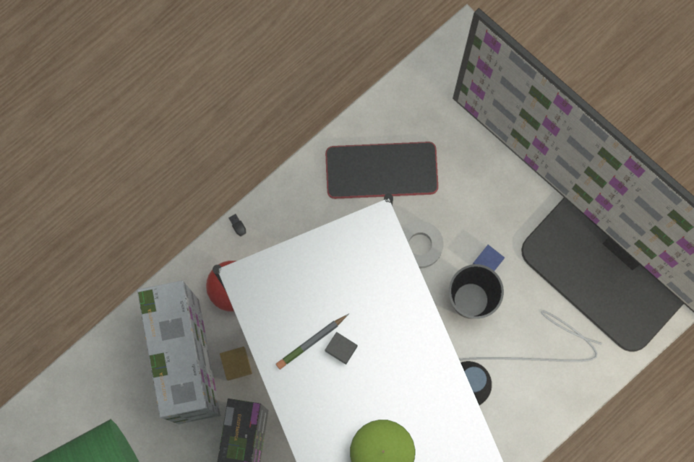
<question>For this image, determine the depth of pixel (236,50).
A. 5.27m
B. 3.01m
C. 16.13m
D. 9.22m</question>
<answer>B.</answer>
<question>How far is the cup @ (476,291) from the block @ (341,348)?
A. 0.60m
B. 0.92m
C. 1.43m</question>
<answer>A.</answer>
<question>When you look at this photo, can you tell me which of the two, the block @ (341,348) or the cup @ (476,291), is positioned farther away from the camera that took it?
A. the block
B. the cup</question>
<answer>B.</answer>
